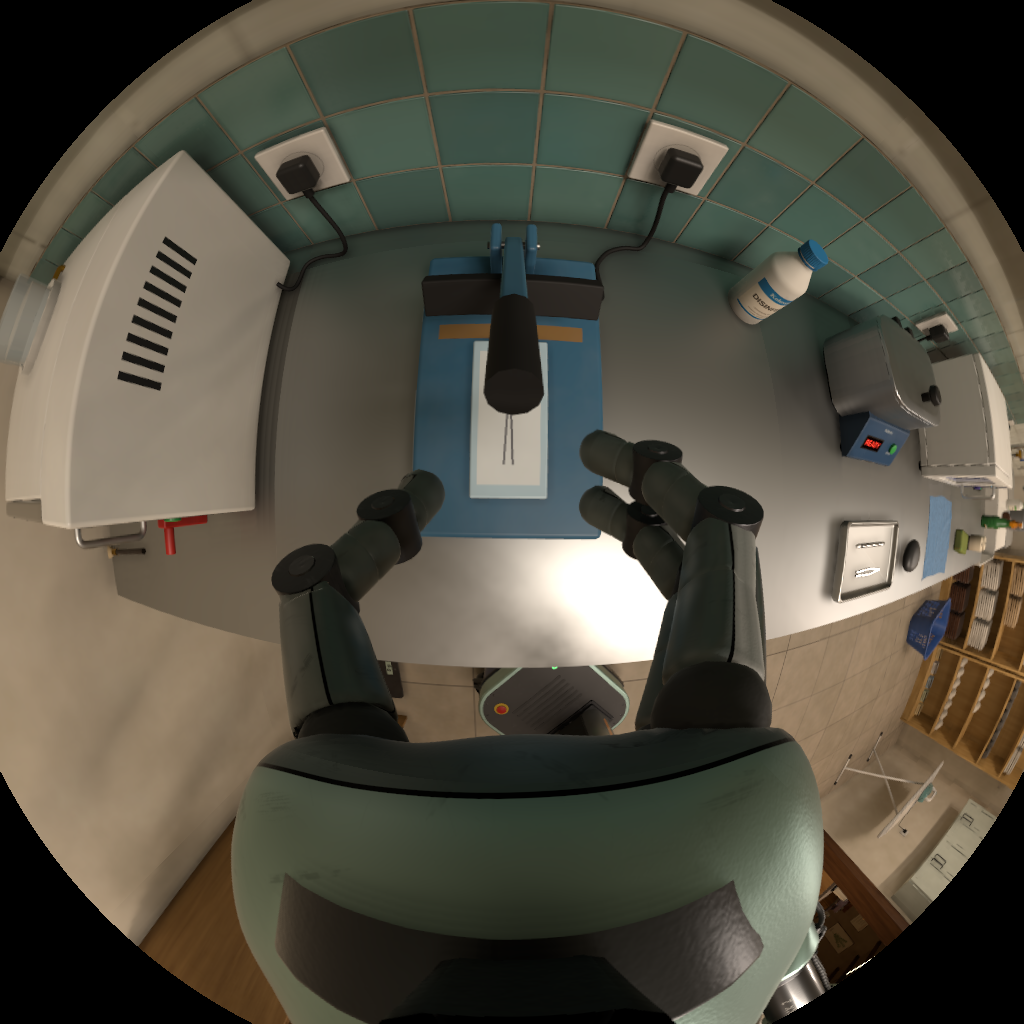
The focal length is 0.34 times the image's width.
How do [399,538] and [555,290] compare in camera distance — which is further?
[555,290]

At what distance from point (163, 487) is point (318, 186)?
0.346m

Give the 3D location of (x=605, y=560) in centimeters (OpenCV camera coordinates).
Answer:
(10.0, 5.2, 35.9)

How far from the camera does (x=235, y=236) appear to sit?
19.8cm

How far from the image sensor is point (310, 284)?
330 mm

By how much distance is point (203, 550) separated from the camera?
0.347 m

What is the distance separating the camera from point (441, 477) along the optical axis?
310 millimetres

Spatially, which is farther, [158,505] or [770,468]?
[770,468]

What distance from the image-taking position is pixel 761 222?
240mm

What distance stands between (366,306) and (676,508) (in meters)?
0.412

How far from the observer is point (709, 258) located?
339 mm

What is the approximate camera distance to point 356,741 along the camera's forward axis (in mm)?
37

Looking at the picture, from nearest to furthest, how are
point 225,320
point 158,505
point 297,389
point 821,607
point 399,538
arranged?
point 399,538 → point 158,505 → point 225,320 → point 297,389 → point 821,607

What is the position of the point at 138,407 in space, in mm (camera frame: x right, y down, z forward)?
(-298, -83, 150)

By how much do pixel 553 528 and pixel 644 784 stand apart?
292 mm

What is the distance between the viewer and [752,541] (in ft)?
0.207

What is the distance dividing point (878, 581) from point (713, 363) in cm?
53.1

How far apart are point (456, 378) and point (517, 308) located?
6.54 inches

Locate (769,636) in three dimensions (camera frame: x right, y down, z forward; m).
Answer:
(0.364, 0.176, 0.372)

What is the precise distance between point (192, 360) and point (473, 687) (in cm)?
137.6

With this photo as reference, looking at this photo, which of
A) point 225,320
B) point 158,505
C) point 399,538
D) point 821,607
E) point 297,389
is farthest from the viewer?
point 821,607

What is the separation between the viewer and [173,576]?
34.8cm

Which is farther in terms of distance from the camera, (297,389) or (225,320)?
(297,389)
